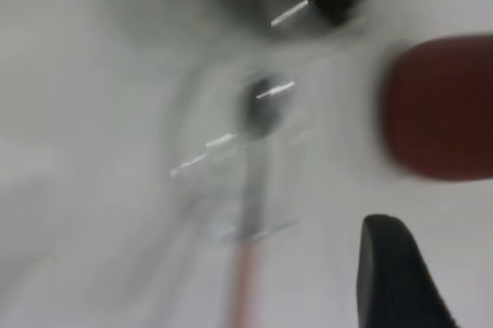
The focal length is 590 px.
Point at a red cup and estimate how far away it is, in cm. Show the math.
Location: (452, 99)
Endpoints: (453, 180), (456, 37)
Apparent size = √((456 - 453)² + (180 - 37)²) = 143 px
True size ≈ 8.8 cm
Depth = focal length · true size / apparent size = 590 · 8.8 / 143 = 36.3 cm
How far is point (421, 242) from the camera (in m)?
0.421
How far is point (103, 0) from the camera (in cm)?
23.5
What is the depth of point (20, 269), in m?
0.211
